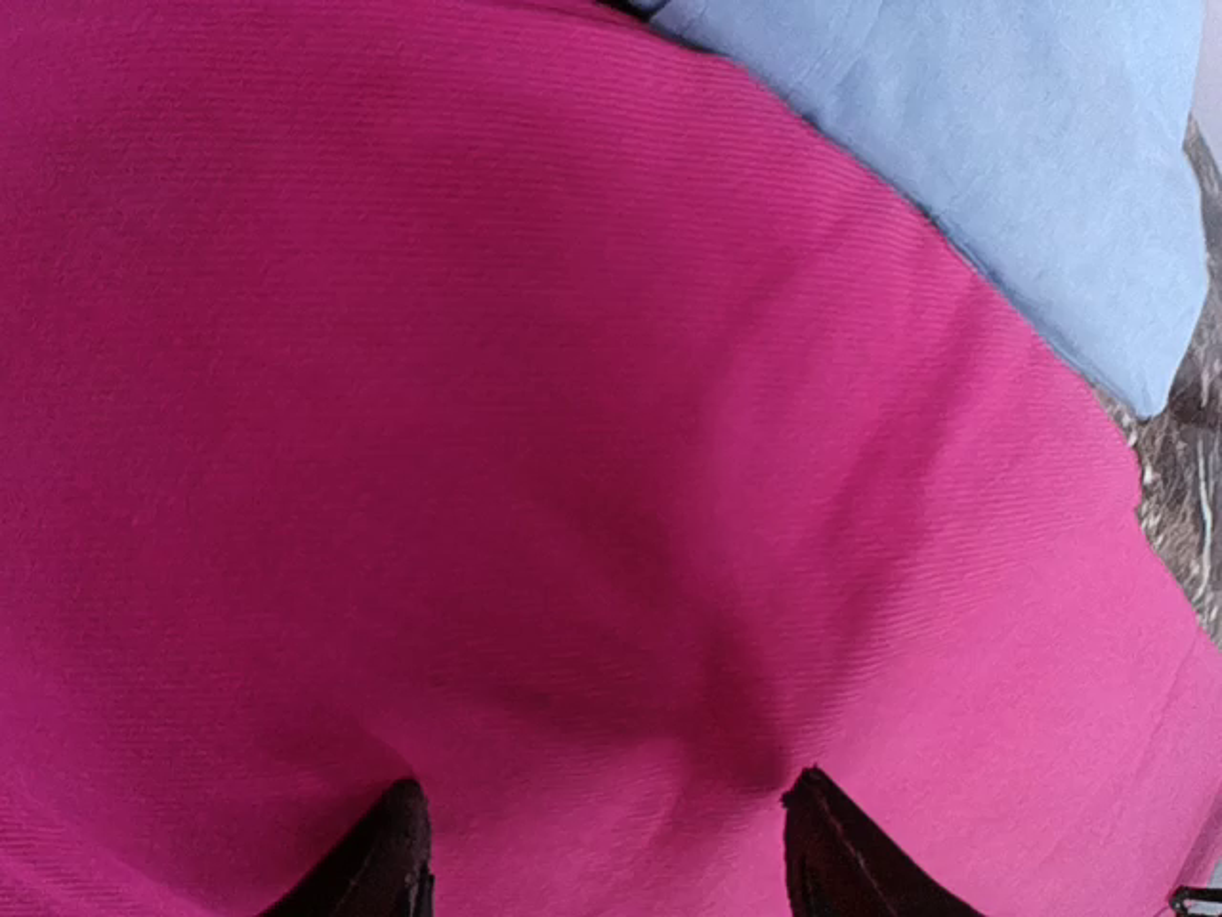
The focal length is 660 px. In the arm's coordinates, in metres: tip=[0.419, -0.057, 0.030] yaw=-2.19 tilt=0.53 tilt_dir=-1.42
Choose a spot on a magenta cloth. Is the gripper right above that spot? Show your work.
Magenta cloth: pixel (503, 425)
Spot straight below the gripper: (603, 800)
Gap right in the picture ≈ -0.014 m
Gap up in the picture ≈ 0.059 m
Picture right, in the arm's axes = (cos(yaw), sin(yaw)) = (cos(-2.19), sin(-2.19)) = (-0.580, -0.814)
Picture up, in the arm's axes = (-sin(yaw), cos(yaw)) = (0.814, -0.580)
Move = gap right · picture right + gap up · picture up = -0.014 · (-0.580, -0.814) + 0.059 · (0.814, -0.580) = (0.056, -0.023) m
Target = tip + move = (0.419, -0.057) + (0.056, -0.023) = (0.475, -0.080) m
Distance to move = √(0.056² + (-0.023)²) = 0.061 m
Lined up (within 0.02 m)? 0.061 ≥ 0.02, so no
